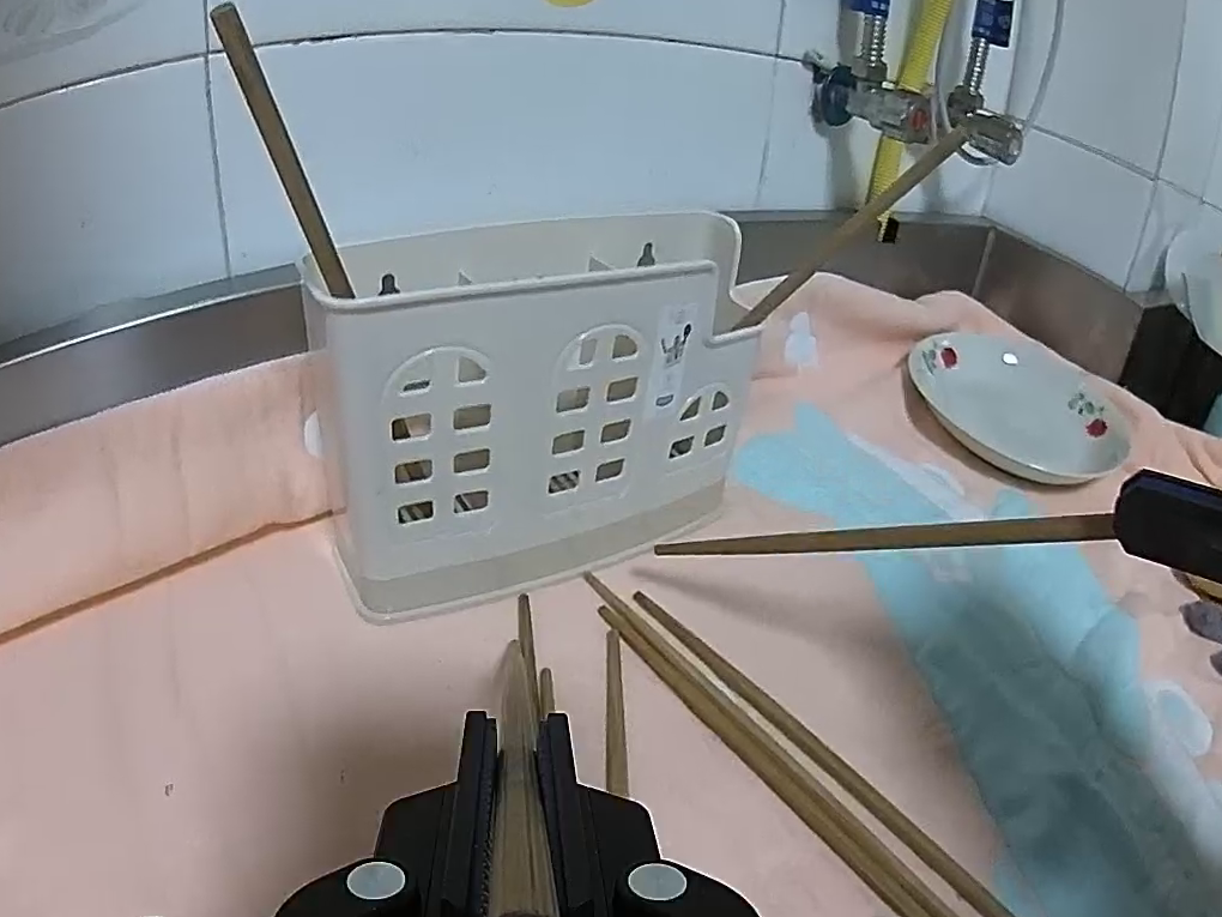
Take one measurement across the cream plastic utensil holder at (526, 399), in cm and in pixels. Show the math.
Physical span ≈ 15.3 cm
Edge pixels: (507, 226), (572, 573)
Span in the image = √((572 - 507)² + (573 - 226)²) = 353 px
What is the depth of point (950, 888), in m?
0.212
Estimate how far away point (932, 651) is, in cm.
30.0
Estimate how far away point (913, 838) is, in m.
0.227
